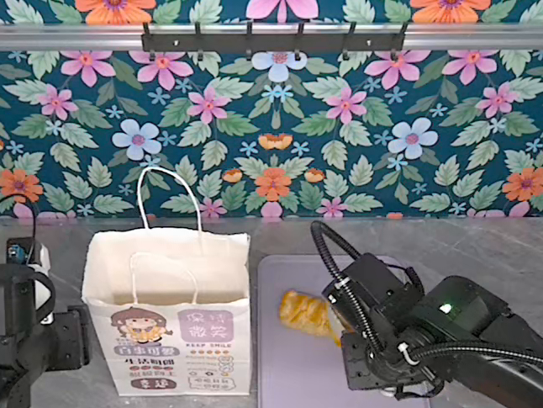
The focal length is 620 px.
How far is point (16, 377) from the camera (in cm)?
52.8
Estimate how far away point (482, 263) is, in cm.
116.6
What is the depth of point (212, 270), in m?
0.902
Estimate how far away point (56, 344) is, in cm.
66.8
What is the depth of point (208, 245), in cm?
85.9
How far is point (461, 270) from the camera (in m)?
1.159
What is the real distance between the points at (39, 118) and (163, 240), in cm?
40.4
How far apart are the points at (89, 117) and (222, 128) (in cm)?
23.5
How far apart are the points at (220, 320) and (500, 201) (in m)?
0.716
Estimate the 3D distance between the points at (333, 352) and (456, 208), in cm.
44.1
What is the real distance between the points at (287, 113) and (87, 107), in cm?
34.7
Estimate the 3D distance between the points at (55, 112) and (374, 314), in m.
0.745
